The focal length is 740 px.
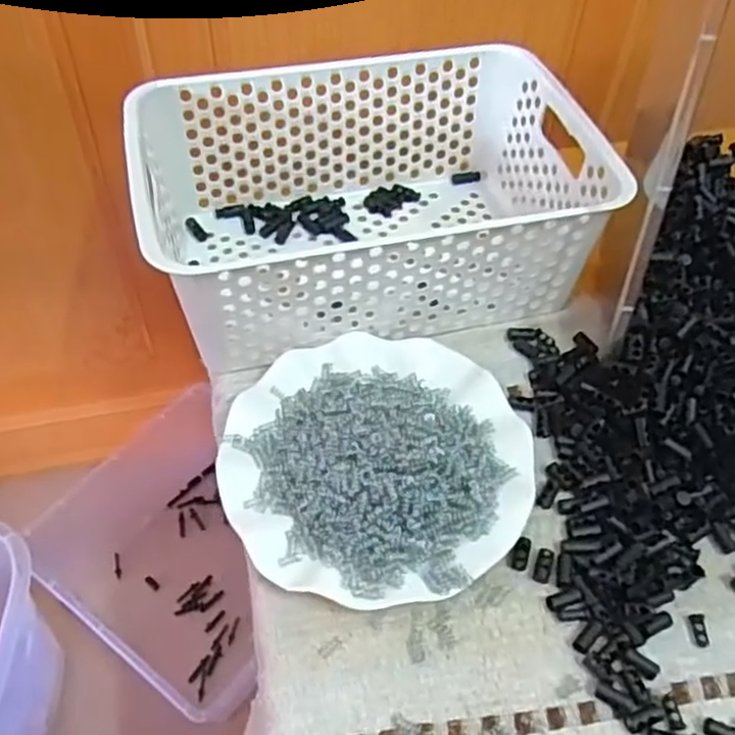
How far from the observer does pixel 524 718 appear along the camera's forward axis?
0.38 metres

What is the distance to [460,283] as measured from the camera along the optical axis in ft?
1.63

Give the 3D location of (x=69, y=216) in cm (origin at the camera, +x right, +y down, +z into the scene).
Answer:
(-28.5, -14.4, 71.4)

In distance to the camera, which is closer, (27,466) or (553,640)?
(553,640)

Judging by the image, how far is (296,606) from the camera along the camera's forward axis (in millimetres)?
404

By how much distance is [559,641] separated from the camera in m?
0.40

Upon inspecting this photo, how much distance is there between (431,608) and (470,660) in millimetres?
34

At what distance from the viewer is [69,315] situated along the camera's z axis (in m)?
0.81

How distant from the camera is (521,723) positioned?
0.37 meters

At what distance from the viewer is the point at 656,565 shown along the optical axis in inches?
16.57

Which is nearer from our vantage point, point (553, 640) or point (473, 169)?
point (553, 640)

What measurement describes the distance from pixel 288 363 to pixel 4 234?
0.39 meters

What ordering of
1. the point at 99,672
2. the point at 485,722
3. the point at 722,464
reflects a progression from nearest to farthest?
the point at 485,722 → the point at 722,464 → the point at 99,672

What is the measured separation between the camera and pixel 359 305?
47.5cm

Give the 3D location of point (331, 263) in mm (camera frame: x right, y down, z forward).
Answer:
(-21, -61, 441)

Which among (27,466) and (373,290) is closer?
(373,290)

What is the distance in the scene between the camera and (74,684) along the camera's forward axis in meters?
0.82

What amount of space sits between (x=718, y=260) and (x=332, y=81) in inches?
12.08

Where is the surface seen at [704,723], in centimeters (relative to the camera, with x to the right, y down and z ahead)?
(17.0, 17.9, 37.5)

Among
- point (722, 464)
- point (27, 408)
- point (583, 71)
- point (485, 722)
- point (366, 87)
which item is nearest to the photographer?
point (485, 722)

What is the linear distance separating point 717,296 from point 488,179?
224mm

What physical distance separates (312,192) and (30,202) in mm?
279

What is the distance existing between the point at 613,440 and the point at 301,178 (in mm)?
322
